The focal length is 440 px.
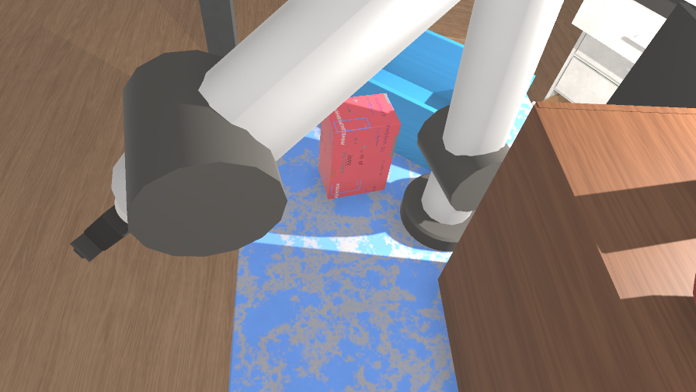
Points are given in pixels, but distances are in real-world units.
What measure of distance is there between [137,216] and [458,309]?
0.41 m

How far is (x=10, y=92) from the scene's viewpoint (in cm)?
202.2

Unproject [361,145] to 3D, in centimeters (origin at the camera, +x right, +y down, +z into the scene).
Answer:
(1.9, -7.1, 63.0)

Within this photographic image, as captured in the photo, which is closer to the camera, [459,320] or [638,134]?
[638,134]

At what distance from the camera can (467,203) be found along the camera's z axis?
1.921 feet

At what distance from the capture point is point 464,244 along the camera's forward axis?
53.8 centimetres

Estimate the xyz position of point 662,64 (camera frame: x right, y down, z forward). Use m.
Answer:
(0.669, -0.278, 0.941)

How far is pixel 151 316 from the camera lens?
1.46m

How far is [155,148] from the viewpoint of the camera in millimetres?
265

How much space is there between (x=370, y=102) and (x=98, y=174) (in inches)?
61.17

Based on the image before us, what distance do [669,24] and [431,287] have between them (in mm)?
791

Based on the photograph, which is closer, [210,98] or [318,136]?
[210,98]

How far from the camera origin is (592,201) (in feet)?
1.05

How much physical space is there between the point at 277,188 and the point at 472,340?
334mm

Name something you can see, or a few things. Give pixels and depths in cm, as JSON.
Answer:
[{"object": "box", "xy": [358, 145], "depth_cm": 62.8}]

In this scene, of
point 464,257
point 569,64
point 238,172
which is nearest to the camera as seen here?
point 238,172

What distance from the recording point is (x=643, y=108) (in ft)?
1.29

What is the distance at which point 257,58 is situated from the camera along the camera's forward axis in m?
0.28
